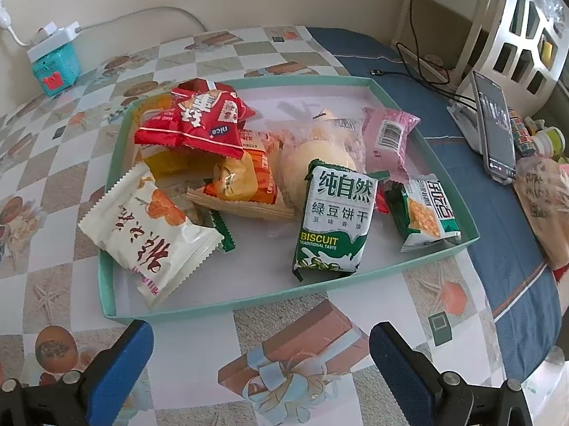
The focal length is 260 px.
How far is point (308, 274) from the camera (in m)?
0.18
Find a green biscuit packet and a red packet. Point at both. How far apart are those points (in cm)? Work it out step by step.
Green biscuit packet: at (334, 218), depth: about 14.7 cm
Red packet: at (199, 121), depth: about 15.3 cm
Gap across the image: about 10.5 cm
Depth gap = 15.3 - 14.7 = 0.6 cm
Straight-line distance = sqrt(gap across the image^2 + depth gap^2) = sqrt(10.5^2 + 0.6^2) = 10.5 cm
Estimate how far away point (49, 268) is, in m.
0.18
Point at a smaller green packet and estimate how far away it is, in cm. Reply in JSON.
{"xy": [423, 211], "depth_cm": 17.2}
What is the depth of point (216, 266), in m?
0.18
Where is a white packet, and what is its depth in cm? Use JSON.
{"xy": [153, 231], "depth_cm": 14.8}
